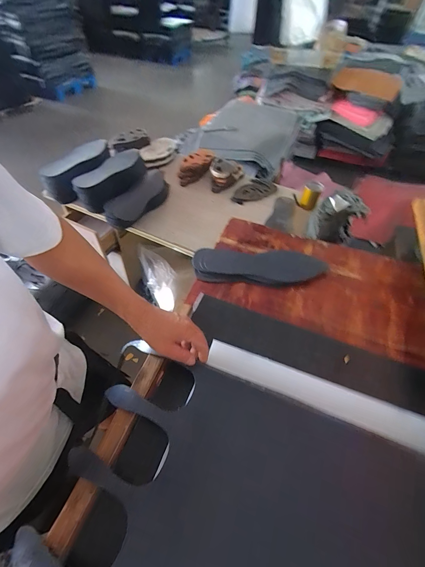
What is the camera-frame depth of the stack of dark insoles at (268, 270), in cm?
69.8
